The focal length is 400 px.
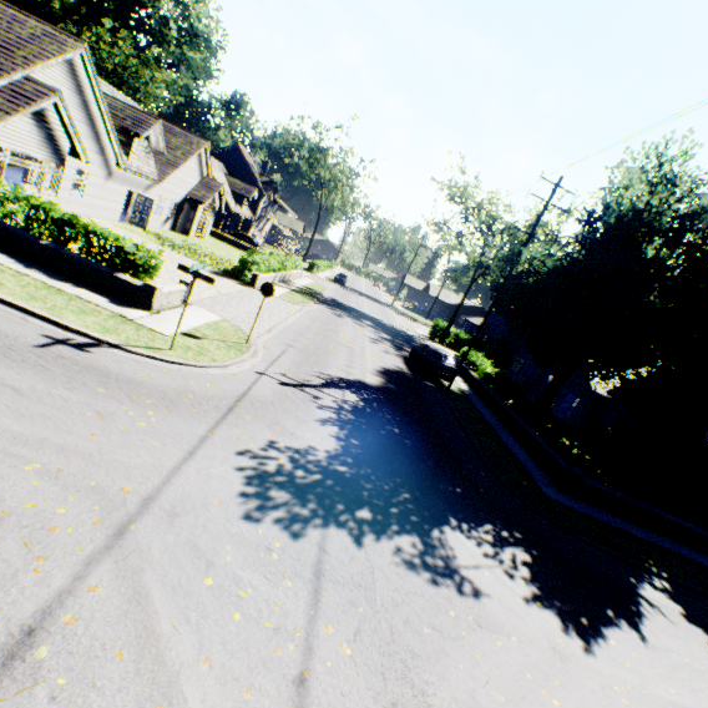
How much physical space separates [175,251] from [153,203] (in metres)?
4.96

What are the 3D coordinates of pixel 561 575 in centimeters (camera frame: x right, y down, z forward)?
(470, 502, 874)

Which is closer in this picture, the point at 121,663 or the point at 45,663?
the point at 45,663

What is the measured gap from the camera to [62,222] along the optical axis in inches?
522

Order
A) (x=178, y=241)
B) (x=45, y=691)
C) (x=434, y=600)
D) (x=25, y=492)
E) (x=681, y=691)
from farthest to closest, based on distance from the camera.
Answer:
(x=178, y=241), (x=681, y=691), (x=434, y=600), (x=25, y=492), (x=45, y=691)

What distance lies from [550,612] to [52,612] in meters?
7.85

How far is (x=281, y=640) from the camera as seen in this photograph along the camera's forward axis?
4.63 meters

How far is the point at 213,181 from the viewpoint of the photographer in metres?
36.2

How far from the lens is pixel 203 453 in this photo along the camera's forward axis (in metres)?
7.41

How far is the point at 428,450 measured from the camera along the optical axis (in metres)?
12.4

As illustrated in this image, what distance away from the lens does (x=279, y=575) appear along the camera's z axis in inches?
217

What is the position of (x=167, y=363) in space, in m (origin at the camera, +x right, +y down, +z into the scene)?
(-4.75, 0.26, 10.31)

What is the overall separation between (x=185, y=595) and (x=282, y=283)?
30.3 m

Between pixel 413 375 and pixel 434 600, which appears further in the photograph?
pixel 413 375

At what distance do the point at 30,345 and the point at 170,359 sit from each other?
9.16 ft

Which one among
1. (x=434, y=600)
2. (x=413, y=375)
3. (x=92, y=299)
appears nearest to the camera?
(x=434, y=600)

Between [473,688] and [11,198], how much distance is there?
17201mm

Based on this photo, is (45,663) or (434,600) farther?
(434,600)

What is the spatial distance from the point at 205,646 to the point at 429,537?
4.90 m

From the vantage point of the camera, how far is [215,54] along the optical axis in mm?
72618

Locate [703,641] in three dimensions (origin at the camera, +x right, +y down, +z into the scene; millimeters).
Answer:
(8020, 6597, 8721)

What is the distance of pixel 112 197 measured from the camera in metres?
25.5

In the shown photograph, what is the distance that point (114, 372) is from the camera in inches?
345
